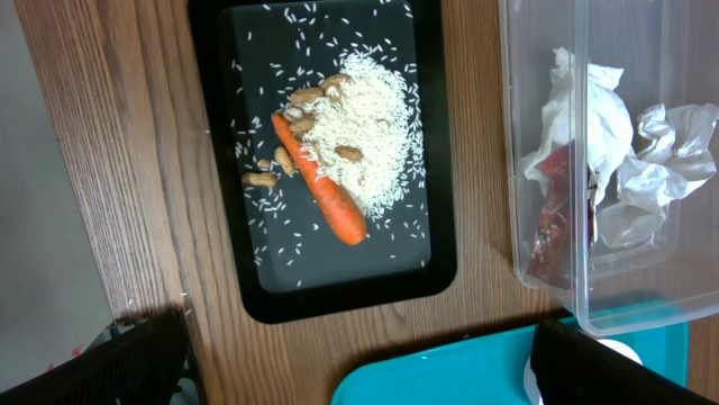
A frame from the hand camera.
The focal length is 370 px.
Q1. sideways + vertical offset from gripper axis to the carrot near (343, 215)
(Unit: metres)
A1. left: 0.015 / down: 0.074

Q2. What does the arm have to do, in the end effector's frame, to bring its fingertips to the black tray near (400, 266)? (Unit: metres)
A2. right: 0.039 / down: 0.138 / forward: 0.222

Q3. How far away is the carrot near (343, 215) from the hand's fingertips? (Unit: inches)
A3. 8.6

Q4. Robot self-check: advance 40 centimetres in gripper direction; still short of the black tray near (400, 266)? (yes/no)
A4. No

